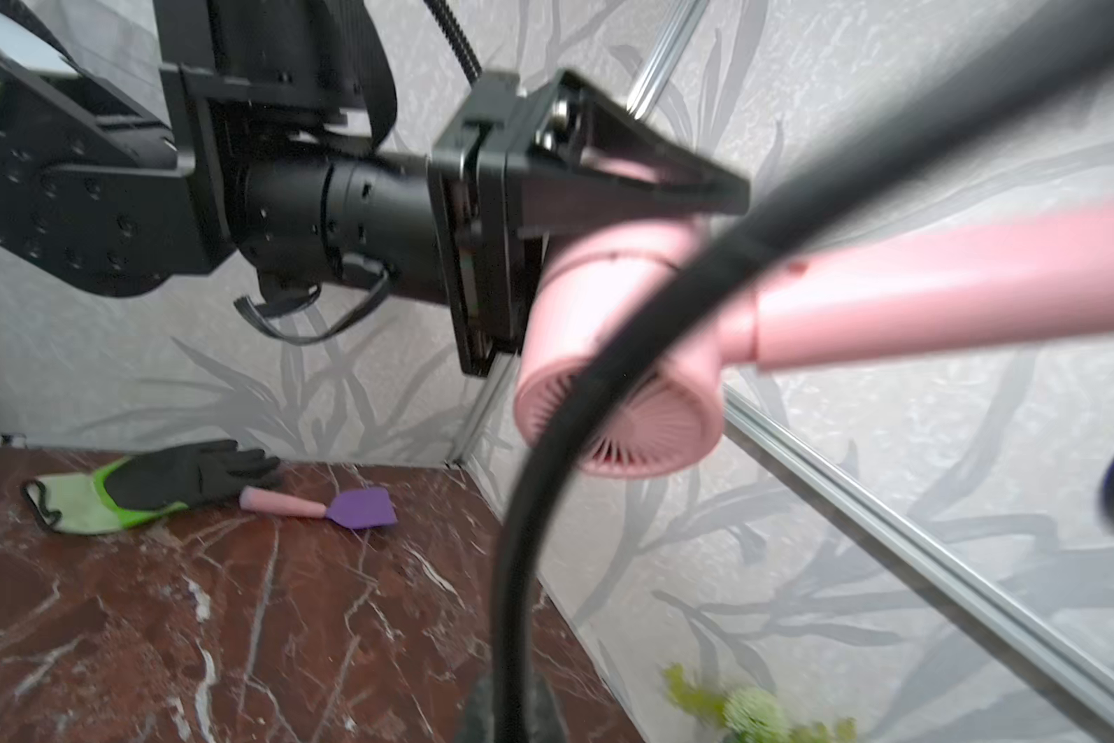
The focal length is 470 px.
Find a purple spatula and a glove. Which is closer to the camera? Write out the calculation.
Purple spatula: at (322, 508), depth ≈ 62.9 cm
Glove: at (140, 487), depth ≈ 51.6 cm
Depths: 51.6 < 62.9
Closer: glove
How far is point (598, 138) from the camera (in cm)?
17.6
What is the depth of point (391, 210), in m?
0.19
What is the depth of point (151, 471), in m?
0.54
